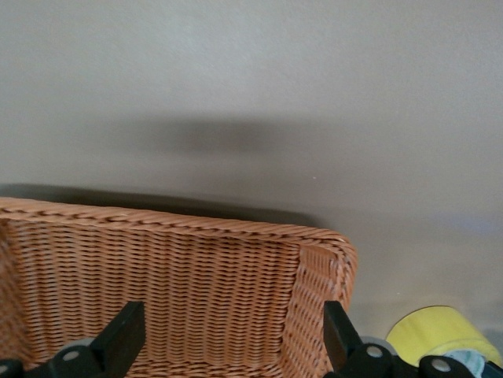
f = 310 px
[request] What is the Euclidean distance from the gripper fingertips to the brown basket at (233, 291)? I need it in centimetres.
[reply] about 16.6 cm
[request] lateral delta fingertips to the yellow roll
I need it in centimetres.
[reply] right 21.2 cm
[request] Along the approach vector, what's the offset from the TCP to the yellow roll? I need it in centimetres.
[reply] about 16.3 cm
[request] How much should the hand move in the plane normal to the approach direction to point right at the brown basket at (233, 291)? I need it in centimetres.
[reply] left 1.2 cm, then down 5.7 cm
